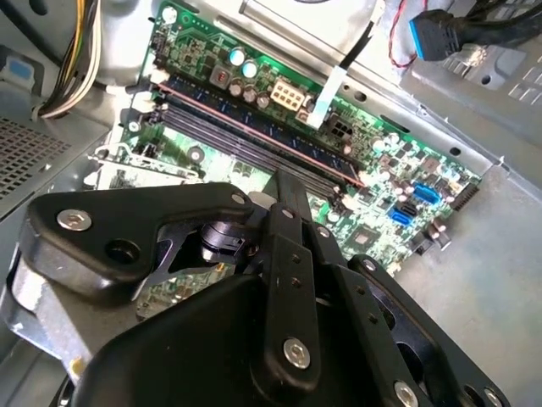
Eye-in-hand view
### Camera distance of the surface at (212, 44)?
Approximately 19.6 cm.

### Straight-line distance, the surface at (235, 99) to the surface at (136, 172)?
Approximately 8.5 cm.

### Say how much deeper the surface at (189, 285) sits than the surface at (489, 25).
Approximately 16.4 cm.

